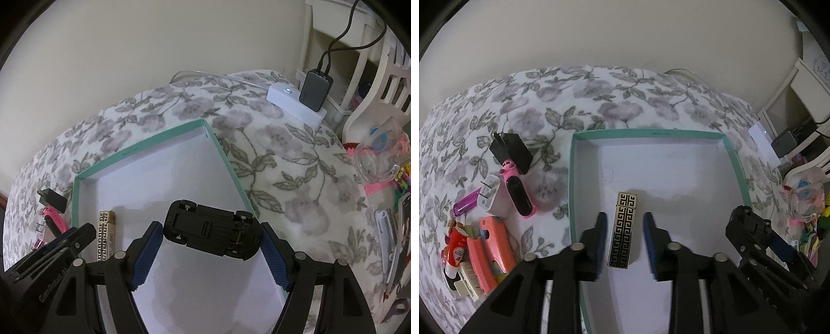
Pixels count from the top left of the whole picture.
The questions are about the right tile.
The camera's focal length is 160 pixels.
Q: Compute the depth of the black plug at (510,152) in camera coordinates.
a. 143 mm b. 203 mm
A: a
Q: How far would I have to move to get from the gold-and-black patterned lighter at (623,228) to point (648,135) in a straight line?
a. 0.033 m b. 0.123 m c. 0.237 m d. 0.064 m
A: b
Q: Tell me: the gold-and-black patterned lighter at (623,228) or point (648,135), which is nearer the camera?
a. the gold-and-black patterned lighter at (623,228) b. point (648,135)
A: a
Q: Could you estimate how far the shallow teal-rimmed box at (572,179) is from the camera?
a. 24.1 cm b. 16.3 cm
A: b
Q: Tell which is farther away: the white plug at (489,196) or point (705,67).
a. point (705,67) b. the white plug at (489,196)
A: a
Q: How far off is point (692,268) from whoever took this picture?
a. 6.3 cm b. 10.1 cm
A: a
